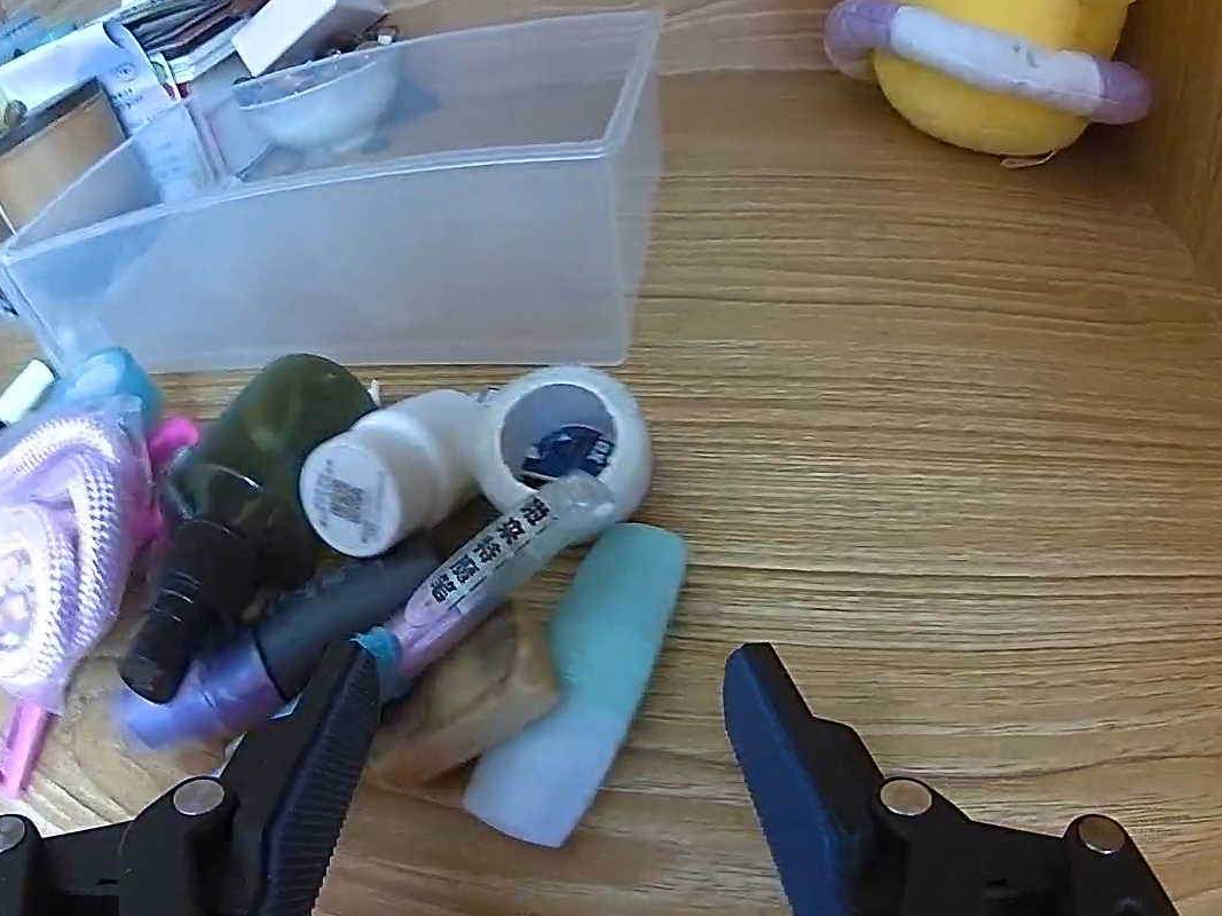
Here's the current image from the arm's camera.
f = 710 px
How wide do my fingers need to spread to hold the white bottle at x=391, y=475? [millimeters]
27 mm
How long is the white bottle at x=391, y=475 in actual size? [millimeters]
46 mm
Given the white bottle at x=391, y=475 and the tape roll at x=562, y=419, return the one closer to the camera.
the white bottle
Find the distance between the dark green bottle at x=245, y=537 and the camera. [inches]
5.7 in
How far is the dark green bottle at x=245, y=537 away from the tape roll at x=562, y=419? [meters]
0.077 m
